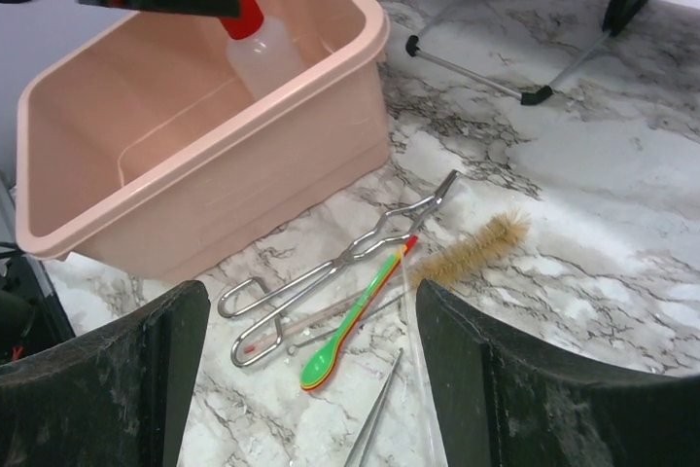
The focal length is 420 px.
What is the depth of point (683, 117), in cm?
31.5
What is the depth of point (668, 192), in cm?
29.5
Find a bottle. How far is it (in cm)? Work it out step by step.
Position in the image: (261, 49)
Endpoints: (229, 62), (285, 27)
Span in pixels = √((285 − 229)² + (62 − 27)²) = 66 px
Real span ≈ 5.7 cm
Depth = focal length × real span / span in pixels = 420 × 5.7 / 66 = 36.3 cm
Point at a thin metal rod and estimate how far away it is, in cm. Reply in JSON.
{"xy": [424, 55], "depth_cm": 42.6}
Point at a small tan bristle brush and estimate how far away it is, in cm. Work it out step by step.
Position in the image: (450, 265)
Endpoints: (463, 240), (480, 268)
Span in pixels = √((480 − 463)² + (268 − 240)²) = 33 px
Real span ≈ 2.3 cm
Depth = focal length × real span / span in pixels = 420 × 2.3 / 33 = 29.3 cm
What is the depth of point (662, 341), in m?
0.258
